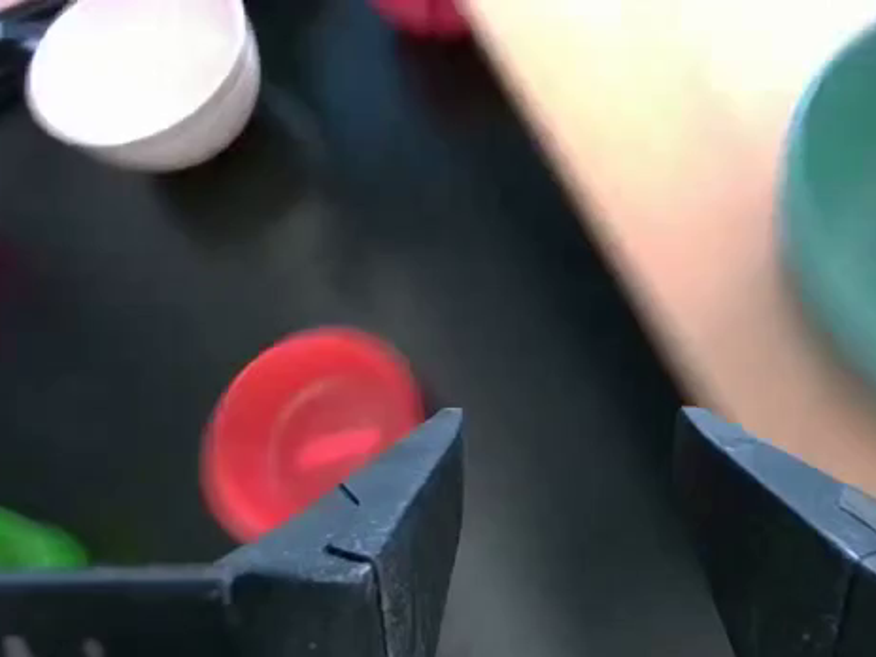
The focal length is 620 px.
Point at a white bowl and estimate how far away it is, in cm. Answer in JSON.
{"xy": [146, 68], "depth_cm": 49.1}
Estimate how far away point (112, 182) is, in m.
0.477
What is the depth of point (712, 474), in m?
0.089
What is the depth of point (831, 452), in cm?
21.5
